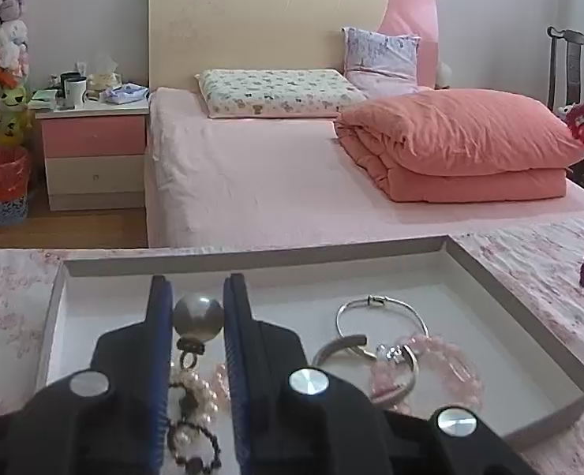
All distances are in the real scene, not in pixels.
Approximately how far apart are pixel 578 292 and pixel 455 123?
0.937m

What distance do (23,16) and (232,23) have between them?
38.13 inches

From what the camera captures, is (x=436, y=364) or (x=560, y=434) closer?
(x=560, y=434)

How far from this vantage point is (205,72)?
1.994 metres

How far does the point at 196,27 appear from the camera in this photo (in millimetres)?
1975

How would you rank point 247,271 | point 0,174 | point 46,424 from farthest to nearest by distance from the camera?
point 0,174
point 247,271
point 46,424

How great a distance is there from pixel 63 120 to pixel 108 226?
1.537 ft

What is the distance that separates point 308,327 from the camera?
344mm

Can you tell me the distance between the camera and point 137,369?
0.082 m

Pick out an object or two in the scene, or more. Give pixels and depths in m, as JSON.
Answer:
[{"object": "grey tray", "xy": [548, 372], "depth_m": 0.301}, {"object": "pearl earring", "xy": [198, 315], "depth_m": 0.125}]

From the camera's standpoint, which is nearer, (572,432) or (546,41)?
(572,432)

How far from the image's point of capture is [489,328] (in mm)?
359

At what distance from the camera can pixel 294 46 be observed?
2.151 meters

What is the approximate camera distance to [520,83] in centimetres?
277.5

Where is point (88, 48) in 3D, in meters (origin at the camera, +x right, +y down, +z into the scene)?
(-0.904, -0.851, 1.934)

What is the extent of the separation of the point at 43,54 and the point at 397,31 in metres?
1.722

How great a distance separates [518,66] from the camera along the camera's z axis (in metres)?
2.714

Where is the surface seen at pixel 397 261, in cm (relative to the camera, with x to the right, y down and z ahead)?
(9.1, 2.2, 41.0)
